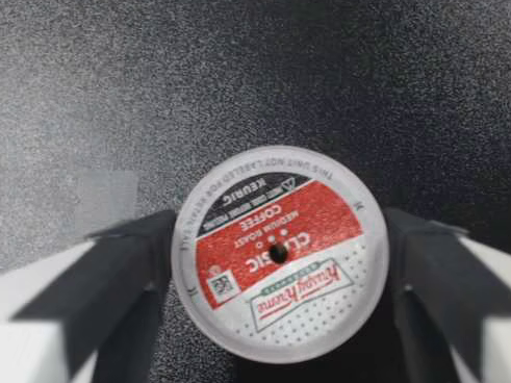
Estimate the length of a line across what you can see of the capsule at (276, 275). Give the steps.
Physical size ≈ 4.9 cm
Edges: (264, 362), (295, 148)
Size in the image = √((295 − 264)² + (362 − 148)²) = 216 px
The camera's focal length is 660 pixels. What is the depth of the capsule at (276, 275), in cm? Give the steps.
Depth = focal length × physical size / size in the image = 660 × 4.9 / 216 = 15.0 cm
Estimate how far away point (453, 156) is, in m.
0.191
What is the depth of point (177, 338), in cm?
19.0
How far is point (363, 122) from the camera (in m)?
0.194
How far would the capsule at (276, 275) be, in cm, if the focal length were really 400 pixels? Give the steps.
Depth = focal length × physical size / size in the image = 400 × 4.9 / 216 = 9.1 cm
